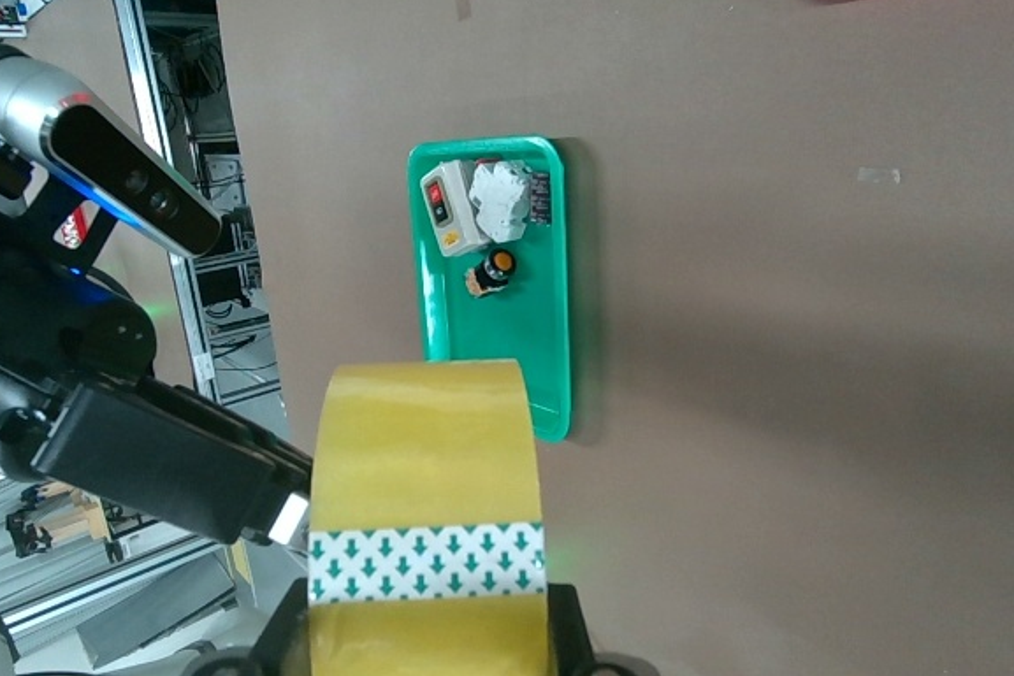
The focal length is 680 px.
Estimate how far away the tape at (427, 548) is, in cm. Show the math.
Actual size ≈ 4.8 cm
Edges: (310, 578), (543, 565)
Size in the image = sqrt((543 - 310)^2 + (578 - 565)^2) = 233 px
Distance from the camera = focal length * actual size / size in the image = 680 * 4.8 / 233 = 14.0 cm
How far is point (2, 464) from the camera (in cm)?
22.0
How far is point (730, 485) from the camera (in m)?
0.647
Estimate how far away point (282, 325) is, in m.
1.382
